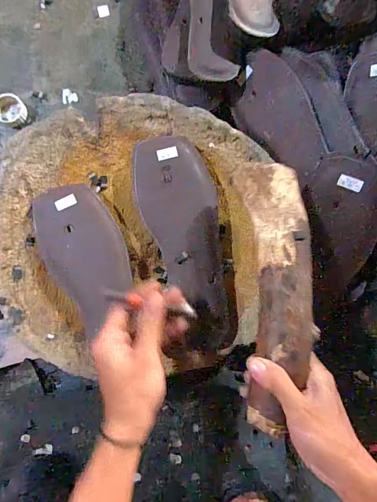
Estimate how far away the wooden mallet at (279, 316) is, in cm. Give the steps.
Edges: (266, 162), (282, 434)
Real size ≈ 27.0 cm
Apparent size = sqrt((282 - 266)^2 + (434 - 162)^2) = 272 px
Focal length ≈ 350 px
Depth = focal length * real size / apparent size = 350 * 27.0 / 272 = 34.7 cm
